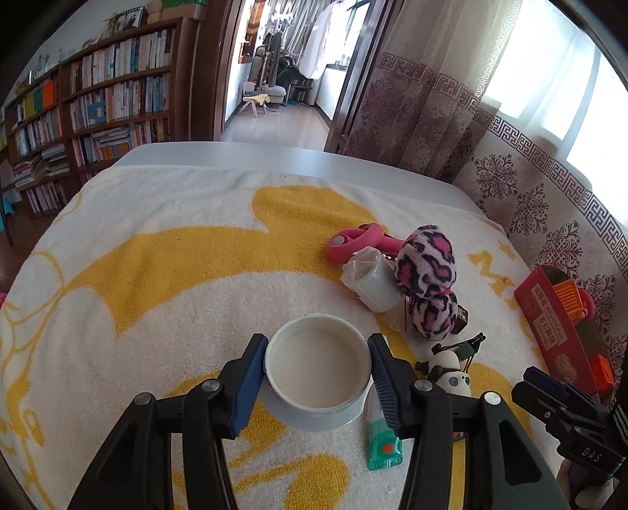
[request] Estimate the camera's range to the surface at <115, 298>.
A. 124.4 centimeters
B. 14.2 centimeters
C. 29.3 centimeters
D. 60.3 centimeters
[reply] B
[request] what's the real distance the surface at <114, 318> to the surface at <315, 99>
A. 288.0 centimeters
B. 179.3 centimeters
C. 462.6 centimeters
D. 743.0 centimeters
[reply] C
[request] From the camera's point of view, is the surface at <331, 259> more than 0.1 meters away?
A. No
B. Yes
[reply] B
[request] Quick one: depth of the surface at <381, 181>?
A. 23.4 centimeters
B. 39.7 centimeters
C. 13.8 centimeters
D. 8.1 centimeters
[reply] B
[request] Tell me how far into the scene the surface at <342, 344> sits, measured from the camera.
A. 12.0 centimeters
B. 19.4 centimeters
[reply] A
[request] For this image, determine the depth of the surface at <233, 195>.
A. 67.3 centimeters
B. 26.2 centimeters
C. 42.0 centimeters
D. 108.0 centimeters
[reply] B
